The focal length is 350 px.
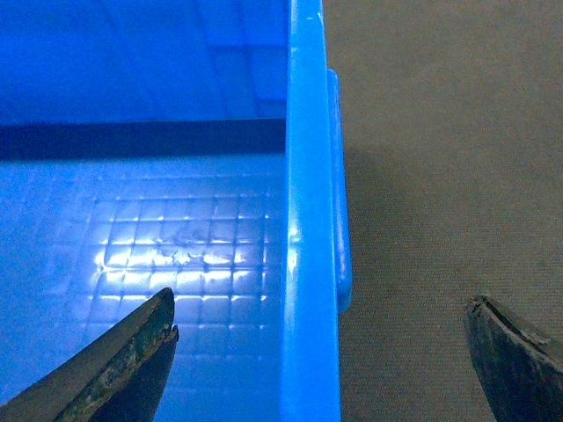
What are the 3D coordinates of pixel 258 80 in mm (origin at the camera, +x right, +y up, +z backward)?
(-24, 111, -284)

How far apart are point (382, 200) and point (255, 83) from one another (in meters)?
0.145

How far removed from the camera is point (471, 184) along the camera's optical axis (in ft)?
1.022

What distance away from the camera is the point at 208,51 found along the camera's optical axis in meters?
0.261

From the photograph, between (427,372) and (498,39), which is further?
(498,39)

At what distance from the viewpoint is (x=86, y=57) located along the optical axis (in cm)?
27.1

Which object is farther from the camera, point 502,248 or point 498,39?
point 498,39

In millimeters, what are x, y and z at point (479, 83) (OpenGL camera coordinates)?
(206, 145, -378)

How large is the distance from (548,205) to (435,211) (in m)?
0.094

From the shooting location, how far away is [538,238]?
28.2 cm

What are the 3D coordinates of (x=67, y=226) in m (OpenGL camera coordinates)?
(-0.188, -0.007, -0.301)

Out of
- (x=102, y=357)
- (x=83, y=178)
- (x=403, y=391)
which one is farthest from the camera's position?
(x=83, y=178)

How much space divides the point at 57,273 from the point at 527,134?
43.5 cm

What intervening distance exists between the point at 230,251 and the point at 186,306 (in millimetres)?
52

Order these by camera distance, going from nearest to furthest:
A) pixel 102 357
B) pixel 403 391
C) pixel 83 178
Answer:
pixel 102 357 < pixel 403 391 < pixel 83 178

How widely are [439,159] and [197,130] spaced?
0.227m

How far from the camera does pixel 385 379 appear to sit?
0.237 metres

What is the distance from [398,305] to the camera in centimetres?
26.1

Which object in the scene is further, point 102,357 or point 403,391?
point 403,391

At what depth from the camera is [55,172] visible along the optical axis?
1.080ft

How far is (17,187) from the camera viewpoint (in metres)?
0.324

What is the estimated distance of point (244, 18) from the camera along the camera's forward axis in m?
0.238

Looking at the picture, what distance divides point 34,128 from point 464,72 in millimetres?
454
